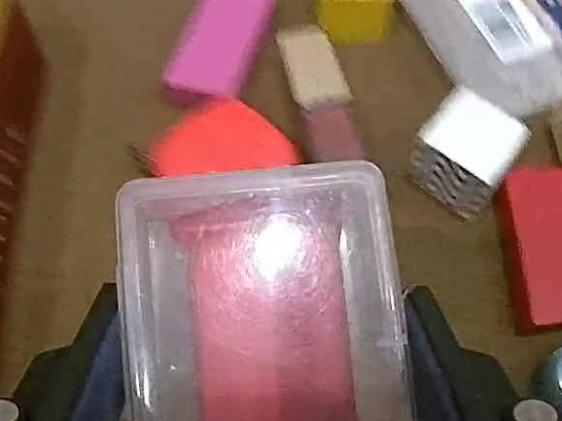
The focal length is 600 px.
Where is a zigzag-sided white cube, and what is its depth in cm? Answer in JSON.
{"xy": [470, 149], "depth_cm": 20.4}
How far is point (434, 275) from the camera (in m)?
0.202
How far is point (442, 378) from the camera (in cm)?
8.6
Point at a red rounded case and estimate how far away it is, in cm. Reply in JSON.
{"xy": [218, 140], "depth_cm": 22.5}
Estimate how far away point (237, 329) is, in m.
0.103
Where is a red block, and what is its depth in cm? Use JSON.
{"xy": [546, 247], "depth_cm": 19.5}
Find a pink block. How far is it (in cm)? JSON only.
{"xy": [218, 42], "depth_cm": 25.0}
